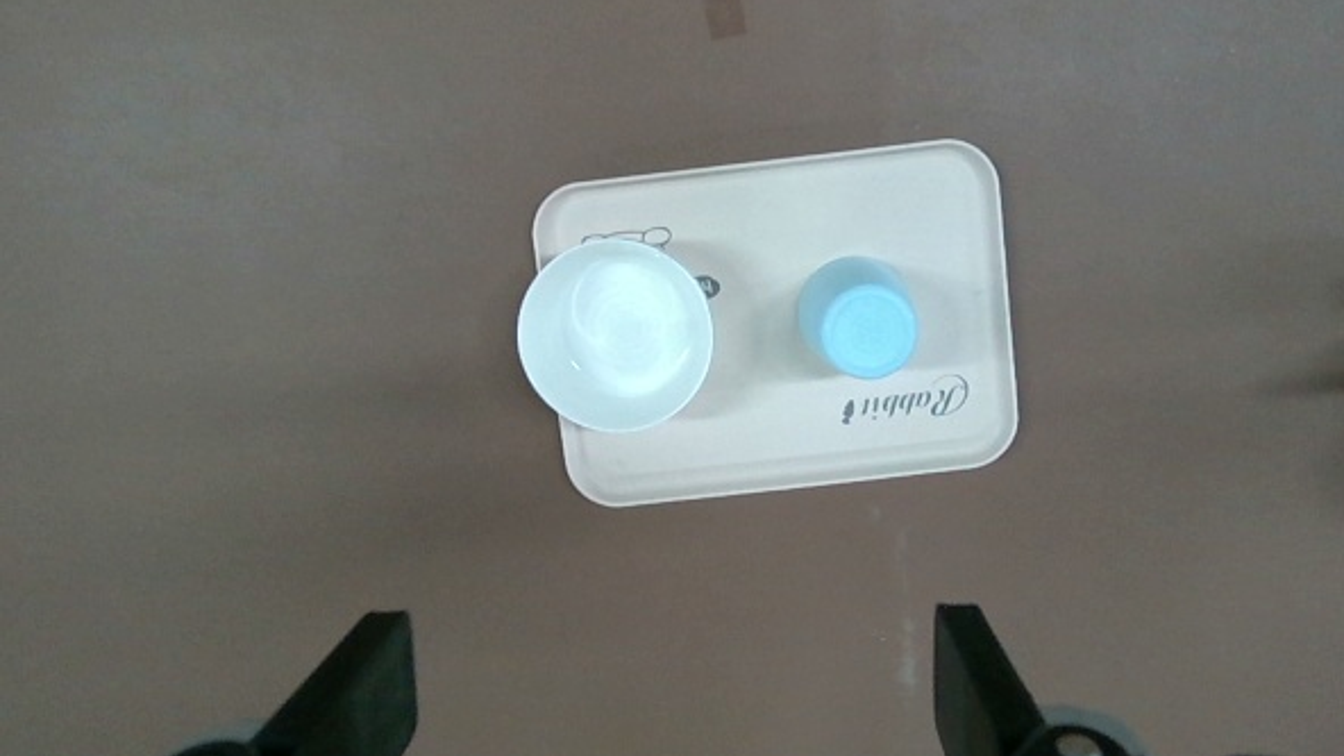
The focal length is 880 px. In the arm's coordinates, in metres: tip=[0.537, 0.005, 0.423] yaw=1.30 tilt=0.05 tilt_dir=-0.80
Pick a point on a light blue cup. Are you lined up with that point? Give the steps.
Light blue cup: pixel (854, 309)
Going straight down, the gripper lands at: (735, 300)
Error right in the picture: about 0.071 m
Error up in the picture: about 0.006 m
Picture right, in the arm's axes = (cos(yaw), sin(yaw)) = (cos(1.30), sin(1.30)) = (0.267, 0.964)
Picture up, in the arm's axes = (-sin(yaw), cos(yaw)) = (-0.964, 0.267)
Move = error right * picture right + error up * picture up = 0.071 * (0.267, 0.964) + 0.006 * (-0.964, 0.267) = (0.013, 0.070) m
Target = tip + move = (0.537, 0.005) + (0.013, 0.070) = (0.550, 0.075) m
Length of the move = sqrt(0.013^2 + 0.070^2) = 0.071 m
Lined up (within 0.02 m)? 0.071 >= 0.02, so no
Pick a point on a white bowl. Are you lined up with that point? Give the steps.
White bowl: pixel (614, 314)
Going straight down, the gripper lands at: (735, 300)
Error right in the picture: about -0.078 m
Error up in the picture: about -0.005 m
Picture right, in the arm's axes = (cos(yaw), sin(yaw)) = (cos(1.30), sin(1.30)) = (0.267, 0.964)
Picture up, in the arm's axes = (-sin(yaw), cos(yaw)) = (-0.964, 0.267)
Move = error right * picture right + error up * picture up = -0.078 * (0.267, 0.964) + (-0.005) * (-0.964, 0.267) = (-0.016, -0.077) m
Target = tip + move = (0.537, 0.005) + (-0.016, -0.077) = (0.521, -0.072) m
Length of the move = sqrt((-0.016)^2 + (-0.077)^2) = 0.079 m
Lined up (within 0.02 m)? 0.079 >= 0.02, so no
